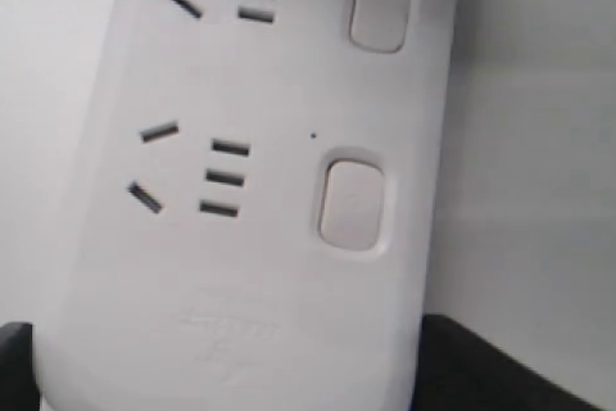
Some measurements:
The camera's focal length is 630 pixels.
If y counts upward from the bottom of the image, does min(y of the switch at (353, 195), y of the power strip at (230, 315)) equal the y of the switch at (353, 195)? no
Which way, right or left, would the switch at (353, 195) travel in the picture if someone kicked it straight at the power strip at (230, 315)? left
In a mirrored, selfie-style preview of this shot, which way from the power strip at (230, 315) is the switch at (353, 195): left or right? left
